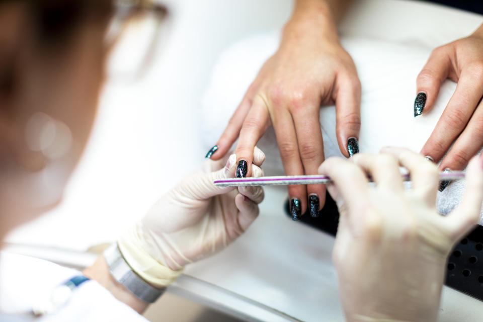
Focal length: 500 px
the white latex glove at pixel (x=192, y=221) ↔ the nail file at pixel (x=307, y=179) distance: 0.138 metres
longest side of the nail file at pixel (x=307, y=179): 0.158 metres
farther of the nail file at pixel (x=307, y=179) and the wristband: the wristband
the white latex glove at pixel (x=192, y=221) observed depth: 0.413 metres
